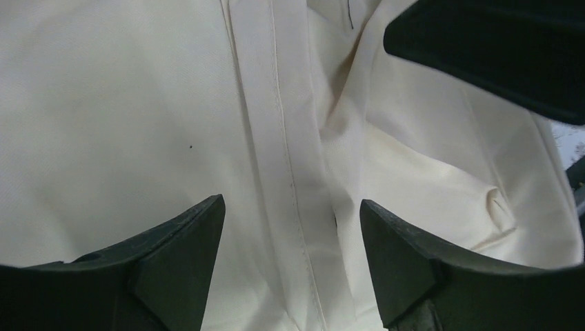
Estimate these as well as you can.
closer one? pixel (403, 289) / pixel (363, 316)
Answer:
pixel (403, 289)
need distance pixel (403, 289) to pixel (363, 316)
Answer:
11.6 cm
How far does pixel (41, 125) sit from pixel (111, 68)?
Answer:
4.3 cm
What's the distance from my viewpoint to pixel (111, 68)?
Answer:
15.1 cm
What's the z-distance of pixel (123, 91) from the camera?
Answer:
15.2 cm
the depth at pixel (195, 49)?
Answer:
16.5 cm
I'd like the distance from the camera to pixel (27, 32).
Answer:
13.9 cm
